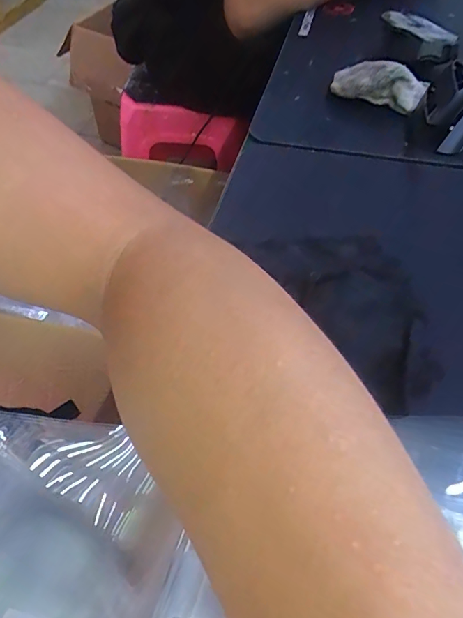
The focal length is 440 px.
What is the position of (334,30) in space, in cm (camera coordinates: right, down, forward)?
(16.8, -45.6, 71.5)

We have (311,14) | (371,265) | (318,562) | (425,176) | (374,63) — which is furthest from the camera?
(311,14)

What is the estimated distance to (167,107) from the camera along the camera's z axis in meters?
1.023

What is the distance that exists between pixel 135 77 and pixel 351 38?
0.583m

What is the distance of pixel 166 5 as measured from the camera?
883mm

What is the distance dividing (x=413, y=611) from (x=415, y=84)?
1.872ft

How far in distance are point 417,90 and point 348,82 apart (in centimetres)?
8.0

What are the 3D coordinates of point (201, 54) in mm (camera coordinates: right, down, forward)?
(-60, -506, 870)

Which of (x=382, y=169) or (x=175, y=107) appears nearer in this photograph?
(x=382, y=169)

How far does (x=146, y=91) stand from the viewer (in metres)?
1.049

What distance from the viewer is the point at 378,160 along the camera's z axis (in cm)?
45.1

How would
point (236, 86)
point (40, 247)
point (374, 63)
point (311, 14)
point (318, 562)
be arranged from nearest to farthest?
1. point (318, 562)
2. point (40, 247)
3. point (374, 63)
4. point (311, 14)
5. point (236, 86)

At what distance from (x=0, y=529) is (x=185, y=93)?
908 mm

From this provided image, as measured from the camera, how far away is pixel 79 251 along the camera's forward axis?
17.2 centimetres

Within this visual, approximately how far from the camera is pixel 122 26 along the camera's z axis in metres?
1.022

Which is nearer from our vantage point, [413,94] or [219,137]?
[413,94]

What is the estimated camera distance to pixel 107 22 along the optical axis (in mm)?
1336

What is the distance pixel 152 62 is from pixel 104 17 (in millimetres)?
557

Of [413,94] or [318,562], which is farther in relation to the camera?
[413,94]

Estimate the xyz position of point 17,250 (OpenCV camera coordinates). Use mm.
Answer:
(-83, -23, 170)

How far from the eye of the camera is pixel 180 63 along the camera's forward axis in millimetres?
922

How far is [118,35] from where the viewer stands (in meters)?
1.046

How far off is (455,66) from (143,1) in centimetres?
71.2
